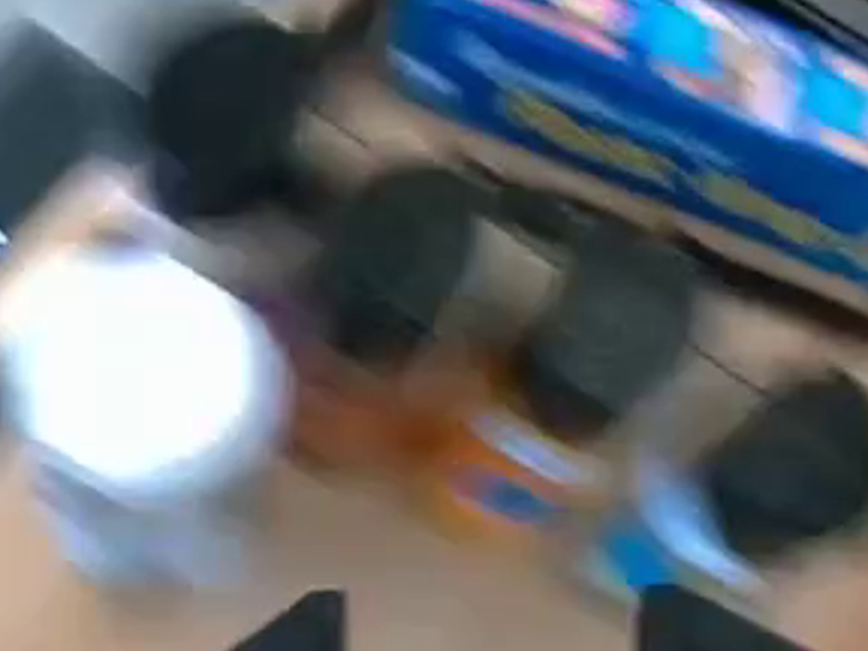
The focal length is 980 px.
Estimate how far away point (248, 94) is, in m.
0.20
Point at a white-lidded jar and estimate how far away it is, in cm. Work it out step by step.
Location: (140, 363)
Opposite edges: (4, 412), (284, 412)
Size in pixels = 284 − 4 = 280 px
Actual size ≈ 5.0 cm
Distance from the camera = focal length × actual size / size in pixels = 980 × 5.0 / 280 = 17.5 cm
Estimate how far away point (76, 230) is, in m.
0.33
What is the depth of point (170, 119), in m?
0.19
